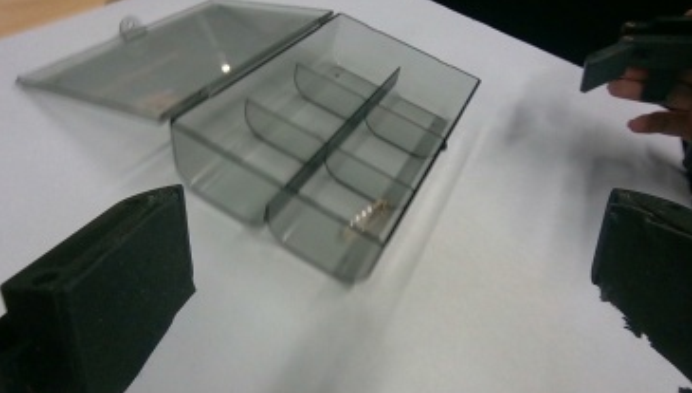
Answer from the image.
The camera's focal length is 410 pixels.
How far from the camera would you say point [414, 112] is? The scene depth at point [414, 112] is 32.5 centimeters.
Would you say point [272, 238] lies more than 41 centimeters from where the camera is? True or false? False
Point [241, 331] — depth? Looking through the camera, point [241, 331] is about 18.8 centimeters away.
which is deeper point [146, 230] or point [446, 86] Depth comparison of point [146, 230] and point [446, 86]: the farther is point [446, 86].
